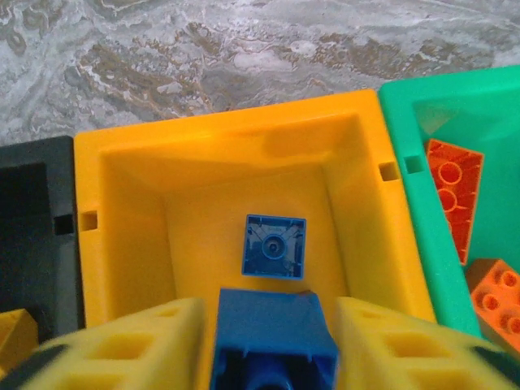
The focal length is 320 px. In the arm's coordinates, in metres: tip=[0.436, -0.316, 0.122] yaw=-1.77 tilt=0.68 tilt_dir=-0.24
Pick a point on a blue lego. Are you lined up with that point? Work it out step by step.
Blue lego: pixel (275, 239)
Spot straight below the gripper: (262, 294)
Error right in the image ≈ 0.005 m
Error up in the image ≈ 0.029 m
Image right, in the arm's axes = (cos(yaw), sin(yaw)) = (cos(-1.77), sin(-1.77)) = (-0.198, -0.980)
Image up, in the arm's axes = (-sin(yaw), cos(yaw)) = (0.980, -0.198)
Move = error right * image right + error up * image up = 0.005 * (-0.198, -0.980) + 0.029 * (0.980, -0.198) = (0.027, -0.011) m
Target = tip + move = (0.436, -0.316) + (0.027, -0.011) = (0.463, -0.327) m
Distance to move = sqrt(0.027^2 + (-0.011)^2) = 0.029 m
Lined up (within 0.02 m)? 0.029 >= 0.02, so no
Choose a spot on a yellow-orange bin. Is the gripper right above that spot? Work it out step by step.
Yellow-orange bin: pixel (168, 190)
Spot straight below the gripper: (262, 294)
Error right in the image ≈ -0.053 m
Error up in the image ≈ 0.057 m
Image right, in the arm's axes = (cos(yaw), sin(yaw)) = (cos(-1.77), sin(-1.77)) = (-0.198, -0.980)
Image up, in the arm's axes = (-sin(yaw), cos(yaw)) = (0.980, -0.198)
Move = error right * image right + error up * image up = -0.053 * (-0.198, -0.980) + 0.057 * (0.980, -0.198) = (0.066, 0.041) m
Target = tip + move = (0.436, -0.316) + (0.066, 0.041) = (0.502, -0.275) m
Distance to move = sqrt(0.066^2 + 0.041^2) = 0.078 m
Lined up (within 0.02 m)? 0.078 >= 0.02, so no
